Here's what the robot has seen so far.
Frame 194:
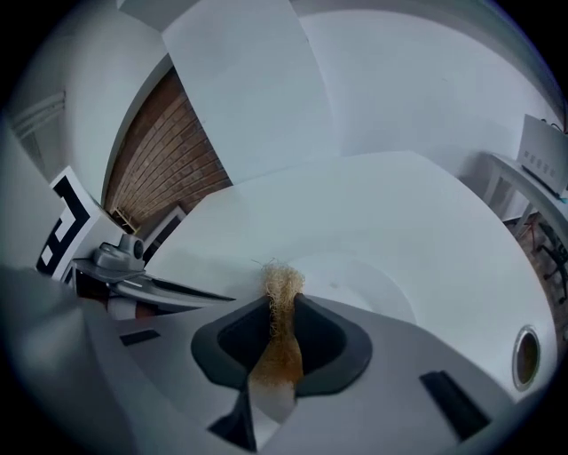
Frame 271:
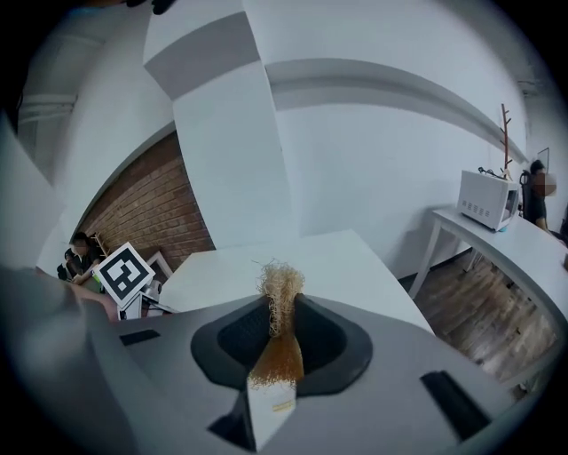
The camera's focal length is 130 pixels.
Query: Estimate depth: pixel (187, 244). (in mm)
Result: 830 mm from the camera.
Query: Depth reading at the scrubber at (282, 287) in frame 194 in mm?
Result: Estimated at 96 mm.
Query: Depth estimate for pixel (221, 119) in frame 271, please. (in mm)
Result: Its depth is about 381 mm.
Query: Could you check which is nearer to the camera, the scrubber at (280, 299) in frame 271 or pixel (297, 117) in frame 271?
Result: The scrubber at (280, 299) in frame 271 is nearer.
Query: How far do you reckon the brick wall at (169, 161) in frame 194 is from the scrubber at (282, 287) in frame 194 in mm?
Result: Estimated: 1022 mm.
